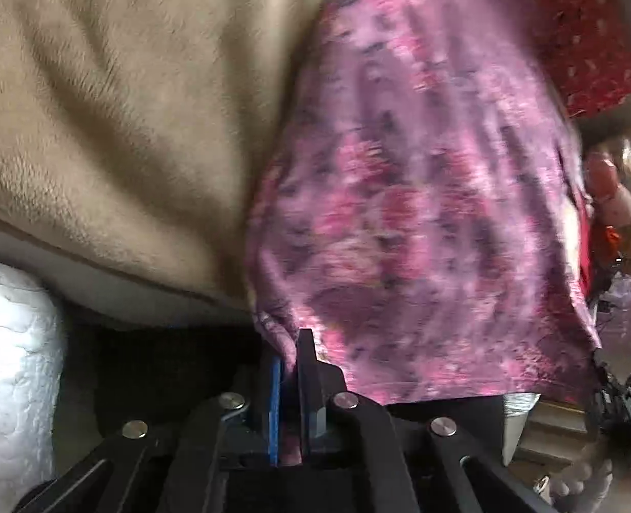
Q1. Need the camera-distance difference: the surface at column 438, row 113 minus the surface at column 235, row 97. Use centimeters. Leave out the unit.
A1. 3.0

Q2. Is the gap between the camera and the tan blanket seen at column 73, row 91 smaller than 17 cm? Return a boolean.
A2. true

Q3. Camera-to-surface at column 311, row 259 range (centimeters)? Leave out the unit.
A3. 12.5

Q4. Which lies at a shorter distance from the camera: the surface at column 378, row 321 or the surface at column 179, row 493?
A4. surface at column 179, row 493

